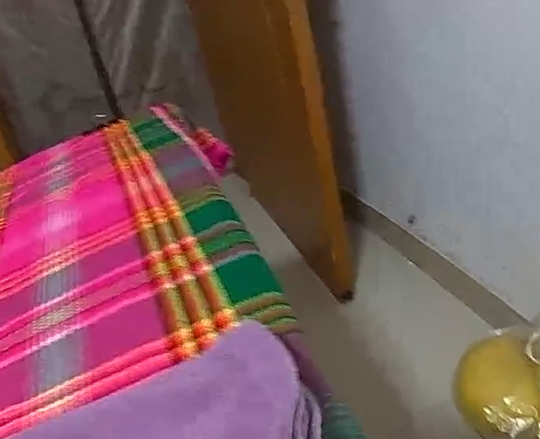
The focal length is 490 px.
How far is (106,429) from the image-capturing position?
143mm

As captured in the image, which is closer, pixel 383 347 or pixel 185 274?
pixel 185 274

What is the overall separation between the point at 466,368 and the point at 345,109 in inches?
33.93

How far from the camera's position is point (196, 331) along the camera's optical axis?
0.661ft

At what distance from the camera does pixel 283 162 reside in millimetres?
1335

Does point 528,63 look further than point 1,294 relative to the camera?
Yes

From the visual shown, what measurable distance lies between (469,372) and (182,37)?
64.09 inches

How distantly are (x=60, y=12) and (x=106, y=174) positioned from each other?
156.4 centimetres

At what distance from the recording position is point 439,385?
3.073 ft

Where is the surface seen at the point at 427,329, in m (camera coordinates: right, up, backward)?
(0.371, -0.248, -1.085)

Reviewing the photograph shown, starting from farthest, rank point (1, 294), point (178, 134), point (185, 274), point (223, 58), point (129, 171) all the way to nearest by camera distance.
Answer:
1. point (223, 58)
2. point (178, 134)
3. point (129, 171)
4. point (1, 294)
5. point (185, 274)

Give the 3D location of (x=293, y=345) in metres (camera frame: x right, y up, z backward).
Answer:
(0.009, -0.048, -0.181)

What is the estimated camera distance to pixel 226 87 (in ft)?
5.524

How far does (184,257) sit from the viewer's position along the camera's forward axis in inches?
10.14

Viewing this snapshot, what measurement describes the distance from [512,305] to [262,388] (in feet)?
3.238

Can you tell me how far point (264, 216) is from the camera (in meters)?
1.751

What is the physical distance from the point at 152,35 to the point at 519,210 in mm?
1498

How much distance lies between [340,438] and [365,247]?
130.9 cm

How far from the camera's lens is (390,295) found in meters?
1.226

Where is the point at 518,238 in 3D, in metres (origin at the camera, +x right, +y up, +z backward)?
(0.490, -0.015, -0.889)

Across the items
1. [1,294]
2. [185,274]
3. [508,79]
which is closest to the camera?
[185,274]

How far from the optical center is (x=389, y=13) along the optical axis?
1.026 meters

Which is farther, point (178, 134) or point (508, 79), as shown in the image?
point (508, 79)
